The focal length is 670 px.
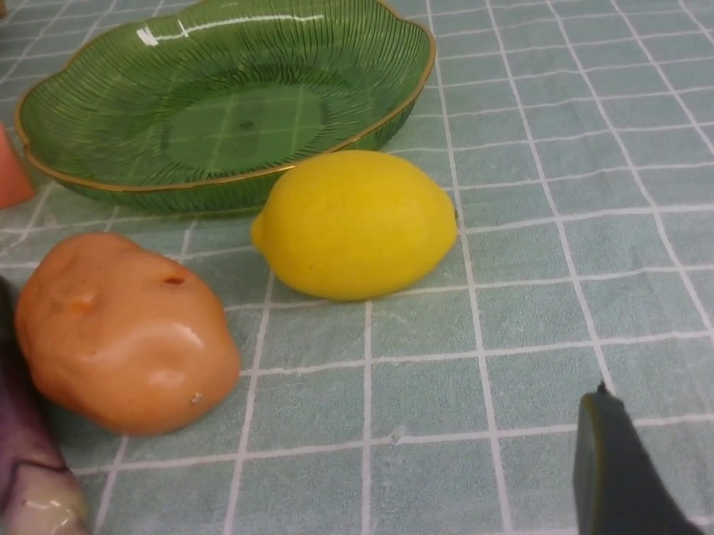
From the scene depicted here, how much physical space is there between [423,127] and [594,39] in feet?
0.54

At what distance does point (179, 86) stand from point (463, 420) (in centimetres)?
34.6

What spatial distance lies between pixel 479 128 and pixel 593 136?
6.8cm

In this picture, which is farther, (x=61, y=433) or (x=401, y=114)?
(x=401, y=114)

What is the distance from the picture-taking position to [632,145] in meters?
0.38

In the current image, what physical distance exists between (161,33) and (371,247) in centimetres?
30.0

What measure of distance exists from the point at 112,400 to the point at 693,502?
20.1 centimetres

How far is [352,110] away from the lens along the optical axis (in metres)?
0.45

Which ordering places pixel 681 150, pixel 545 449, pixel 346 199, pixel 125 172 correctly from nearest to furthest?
pixel 545 449, pixel 346 199, pixel 681 150, pixel 125 172

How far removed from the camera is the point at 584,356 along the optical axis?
0.886 feet

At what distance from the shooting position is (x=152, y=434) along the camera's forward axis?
0.26 metres

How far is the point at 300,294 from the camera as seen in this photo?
0.32m

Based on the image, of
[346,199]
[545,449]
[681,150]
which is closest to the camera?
[545,449]

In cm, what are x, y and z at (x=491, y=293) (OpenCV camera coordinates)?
(6.2, 1.2, 30.5)

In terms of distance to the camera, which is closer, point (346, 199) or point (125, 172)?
point (346, 199)

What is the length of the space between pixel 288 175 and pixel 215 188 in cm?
6.2

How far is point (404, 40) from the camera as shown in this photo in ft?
1.48

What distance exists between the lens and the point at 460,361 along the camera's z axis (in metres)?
0.28

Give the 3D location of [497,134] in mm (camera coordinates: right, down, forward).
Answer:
(86, -81, 406)

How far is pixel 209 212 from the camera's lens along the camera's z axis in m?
0.38

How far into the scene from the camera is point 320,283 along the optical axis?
0.30m

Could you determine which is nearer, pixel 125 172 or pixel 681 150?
pixel 681 150

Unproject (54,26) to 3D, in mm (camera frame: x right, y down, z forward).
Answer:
(-272, -219, 644)
